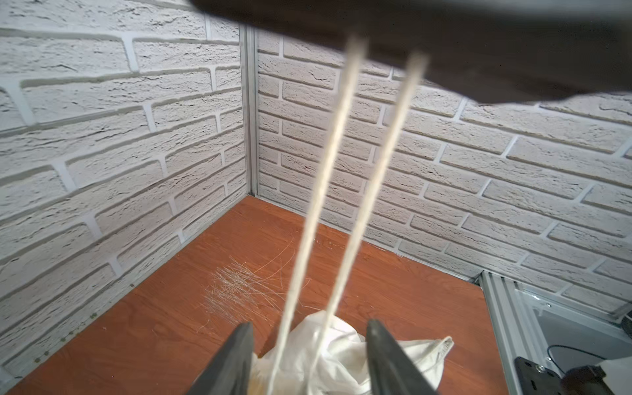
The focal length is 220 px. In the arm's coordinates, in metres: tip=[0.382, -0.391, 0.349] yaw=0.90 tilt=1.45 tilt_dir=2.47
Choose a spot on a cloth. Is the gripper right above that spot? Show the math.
Cloth: pixel (341, 375)
Where the gripper would land: below the picture
Offset right in the picture ≈ 0.058 m
Offset up in the picture ≈ 0.074 m
Picture right, in the arm's axes = (cos(yaw), sin(yaw)) = (cos(0.90), sin(0.90)) = (0.622, 0.783)
Picture up, in the arm's axes = (-sin(yaw), cos(yaw)) = (-0.783, 0.622)
Move = offset right * picture right + offset up * picture up = 0.058 * (0.622, 0.783) + 0.074 * (-0.783, 0.622) = (-0.022, 0.091) m
Goal = tip + move = (0.382, -0.391) + (-0.022, 0.091) = (0.360, -0.300) m
Length of the move = sqrt((-0.022)^2 + 0.091^2) = 0.094 m
Lined up (within 0.02 m)? 0.094 >= 0.02, so no
